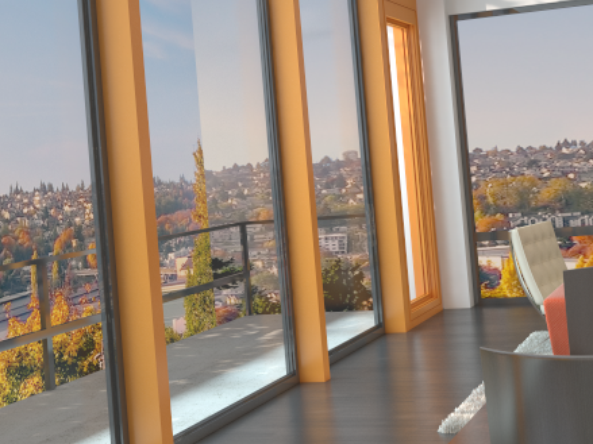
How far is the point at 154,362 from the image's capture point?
542 cm

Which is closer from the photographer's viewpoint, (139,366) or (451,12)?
(139,366)

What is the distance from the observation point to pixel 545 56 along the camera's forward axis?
10312 mm

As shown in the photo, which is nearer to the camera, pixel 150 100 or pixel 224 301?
pixel 150 100

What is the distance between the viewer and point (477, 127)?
34.7ft

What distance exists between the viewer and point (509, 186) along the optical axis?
10502mm

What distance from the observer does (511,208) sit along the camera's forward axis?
34.5 feet

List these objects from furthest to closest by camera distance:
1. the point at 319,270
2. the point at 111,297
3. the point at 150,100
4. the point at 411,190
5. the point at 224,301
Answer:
the point at 411,190
the point at 319,270
the point at 224,301
the point at 150,100
the point at 111,297

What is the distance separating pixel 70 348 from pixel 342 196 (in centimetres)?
388

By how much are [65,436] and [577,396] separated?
3.32 m

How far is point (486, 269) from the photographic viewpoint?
1063cm

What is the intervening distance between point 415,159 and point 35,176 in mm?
5827

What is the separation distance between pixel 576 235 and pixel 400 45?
2.22 meters

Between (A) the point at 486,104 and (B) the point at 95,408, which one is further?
(A) the point at 486,104

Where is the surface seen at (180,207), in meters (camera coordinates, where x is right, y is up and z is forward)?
(-0.60, 0.08, 6.18)

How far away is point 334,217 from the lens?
335 inches

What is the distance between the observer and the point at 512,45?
10.4 meters

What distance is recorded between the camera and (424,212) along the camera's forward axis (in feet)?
34.1

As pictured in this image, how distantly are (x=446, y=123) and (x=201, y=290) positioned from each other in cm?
462

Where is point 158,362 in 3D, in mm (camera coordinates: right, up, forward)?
(-618, -626, 5441)

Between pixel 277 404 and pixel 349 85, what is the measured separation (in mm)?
2993

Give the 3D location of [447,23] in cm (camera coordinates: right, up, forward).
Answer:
(134, 175, 1047)

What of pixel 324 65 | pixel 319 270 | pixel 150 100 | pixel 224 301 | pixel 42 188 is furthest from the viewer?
pixel 324 65
